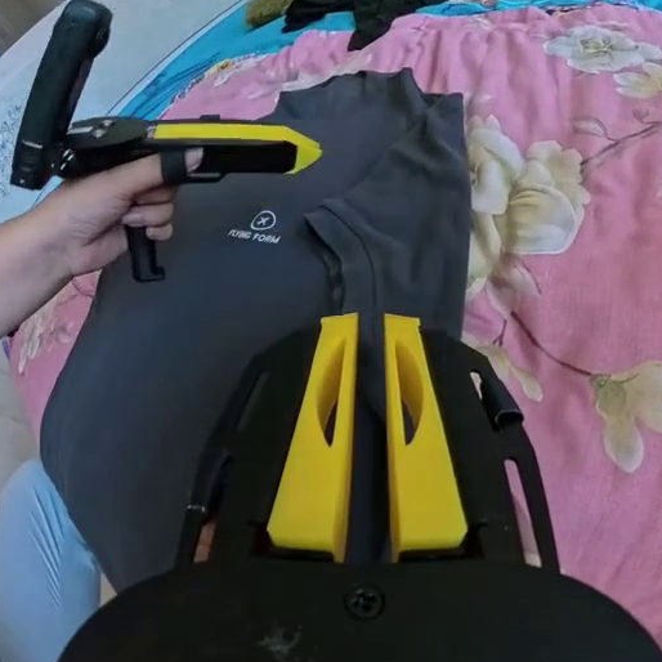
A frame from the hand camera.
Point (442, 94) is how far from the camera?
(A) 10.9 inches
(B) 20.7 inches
(A) 10.9 inches
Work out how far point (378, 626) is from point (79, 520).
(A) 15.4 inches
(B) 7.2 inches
(A) 15.4 inches
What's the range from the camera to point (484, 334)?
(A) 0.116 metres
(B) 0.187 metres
(B) 0.187 metres
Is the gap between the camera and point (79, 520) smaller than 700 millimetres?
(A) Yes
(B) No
(A) Yes
